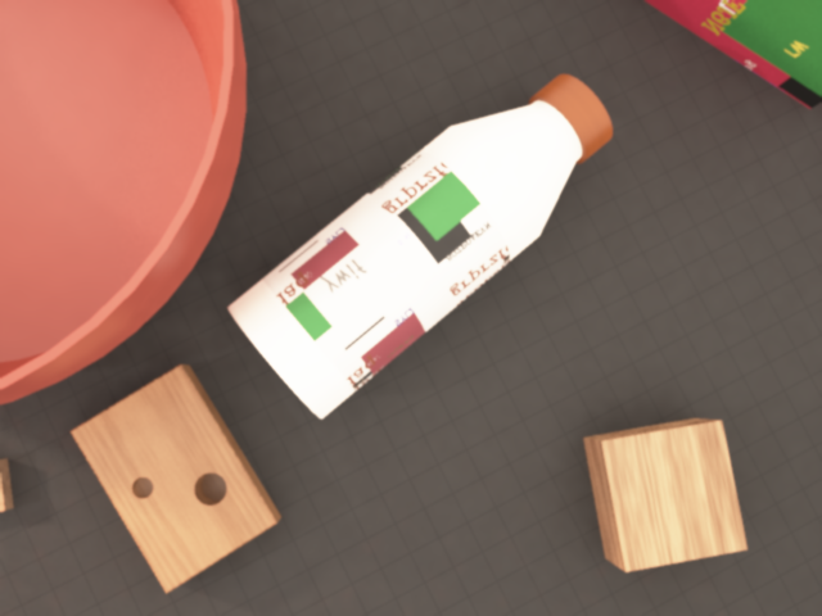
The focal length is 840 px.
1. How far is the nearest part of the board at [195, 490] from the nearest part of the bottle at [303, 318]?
26 mm.
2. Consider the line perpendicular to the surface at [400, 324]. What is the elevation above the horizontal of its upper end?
44°.
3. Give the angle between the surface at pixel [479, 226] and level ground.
25°.
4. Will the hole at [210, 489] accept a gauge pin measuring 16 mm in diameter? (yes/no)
No.
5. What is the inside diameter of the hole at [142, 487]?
7 mm.
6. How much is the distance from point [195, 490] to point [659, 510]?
163 mm.
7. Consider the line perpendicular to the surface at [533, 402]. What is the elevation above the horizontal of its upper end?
90°.
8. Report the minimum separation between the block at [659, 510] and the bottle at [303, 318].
69 mm.
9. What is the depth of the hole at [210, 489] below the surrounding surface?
14 mm.
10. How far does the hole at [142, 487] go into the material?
6 mm.
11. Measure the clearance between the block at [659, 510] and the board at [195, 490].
116 mm.
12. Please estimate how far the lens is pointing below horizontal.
83°.
